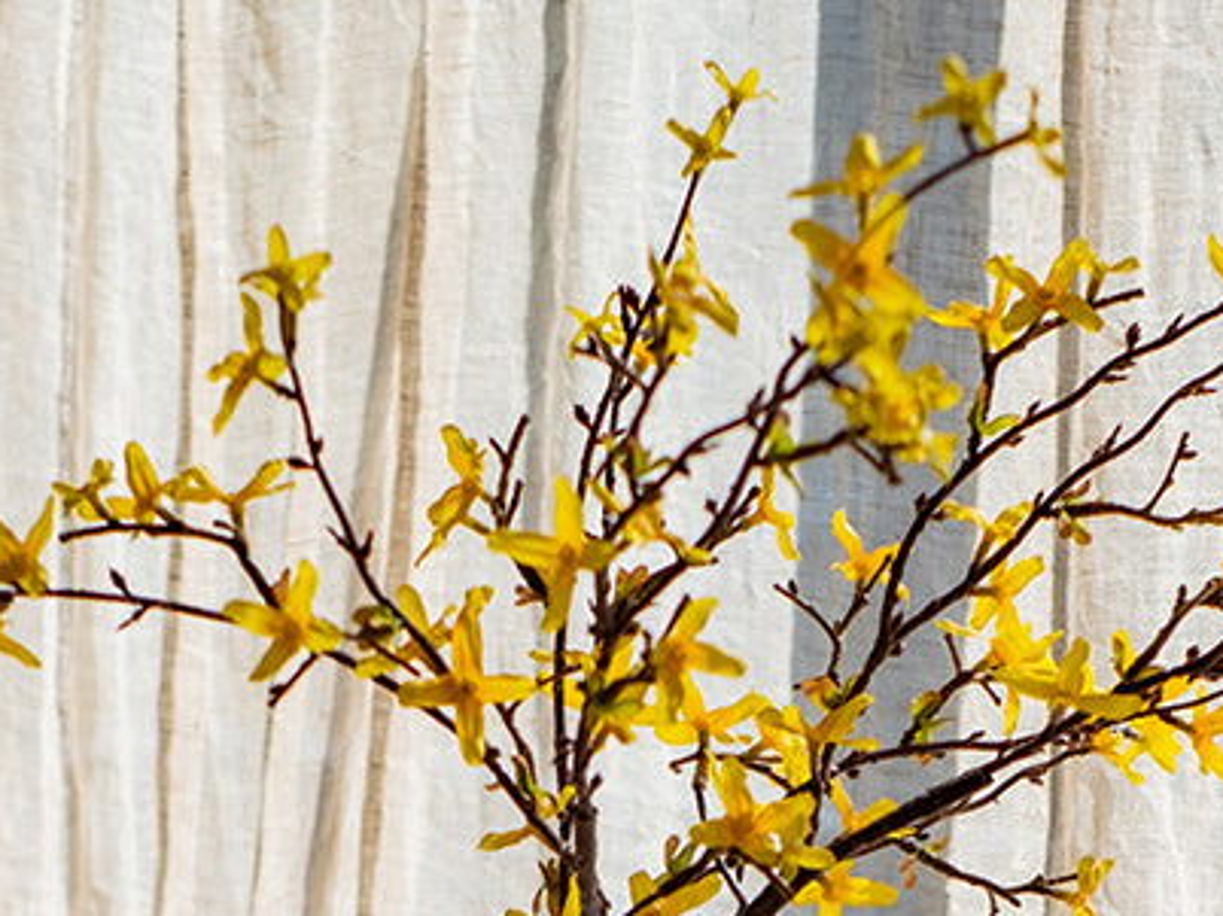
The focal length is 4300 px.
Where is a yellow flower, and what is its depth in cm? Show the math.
Position in the image: (466, 683)
Edge pixels: (470, 762), (473, 588)
Size in the image = √((473 - 470)² + (762 - 588)²) = 174 px
True size ≈ 4.2 cm
Distance from the camera = focal length · true size / size in the image = 4300 · 4.2 / 174 = 103.8 cm
